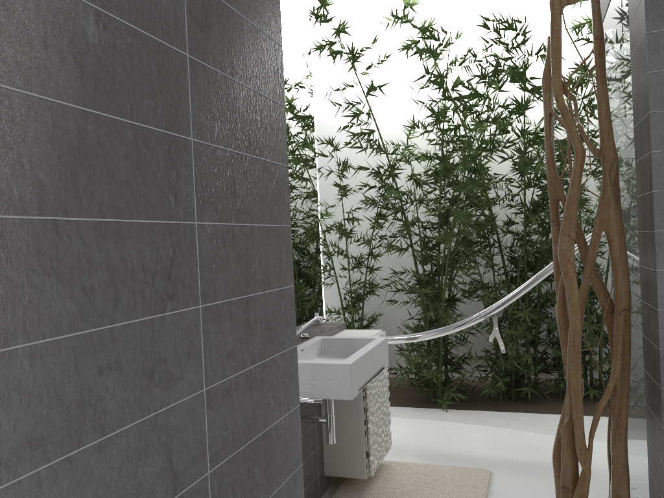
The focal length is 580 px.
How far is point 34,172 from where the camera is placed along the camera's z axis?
24.4 inches

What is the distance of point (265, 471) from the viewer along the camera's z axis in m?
1.11

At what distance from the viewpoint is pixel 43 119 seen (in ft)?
2.08

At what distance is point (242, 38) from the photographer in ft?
3.59

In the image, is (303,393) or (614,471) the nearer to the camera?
(614,471)

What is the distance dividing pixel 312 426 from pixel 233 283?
2112mm

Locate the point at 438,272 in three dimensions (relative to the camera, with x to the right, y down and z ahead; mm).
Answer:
(1026, 229, 5566)

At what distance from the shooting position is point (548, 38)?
2274 mm

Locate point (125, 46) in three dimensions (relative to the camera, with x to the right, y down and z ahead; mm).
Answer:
(-277, -271, 770)

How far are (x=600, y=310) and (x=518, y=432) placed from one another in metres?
1.89

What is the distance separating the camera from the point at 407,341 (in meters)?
3.99

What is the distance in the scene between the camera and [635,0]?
6.85ft

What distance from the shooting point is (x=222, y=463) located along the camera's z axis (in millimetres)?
961

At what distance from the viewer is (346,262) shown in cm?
661

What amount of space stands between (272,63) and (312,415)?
75.7 inches

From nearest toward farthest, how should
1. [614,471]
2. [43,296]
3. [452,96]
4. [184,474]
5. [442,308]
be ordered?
1. [43,296]
2. [184,474]
3. [614,471]
4. [442,308]
5. [452,96]

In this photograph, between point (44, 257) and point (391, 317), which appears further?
point (391, 317)

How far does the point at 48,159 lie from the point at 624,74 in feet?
7.90

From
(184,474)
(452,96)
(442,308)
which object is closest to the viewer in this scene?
(184,474)

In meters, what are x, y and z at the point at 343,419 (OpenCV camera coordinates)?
(0.06, 0.90, 3.04)

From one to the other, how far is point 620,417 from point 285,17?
2.54m

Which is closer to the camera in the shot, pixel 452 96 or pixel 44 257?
pixel 44 257

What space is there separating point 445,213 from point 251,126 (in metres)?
4.61
